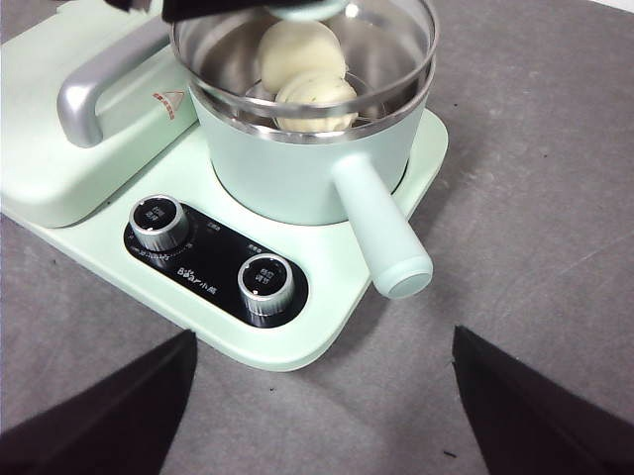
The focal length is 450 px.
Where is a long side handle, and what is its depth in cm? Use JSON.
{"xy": [82, 88], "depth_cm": 28.1}
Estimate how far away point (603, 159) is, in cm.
43.3
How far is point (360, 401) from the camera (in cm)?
30.0
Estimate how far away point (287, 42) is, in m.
0.312
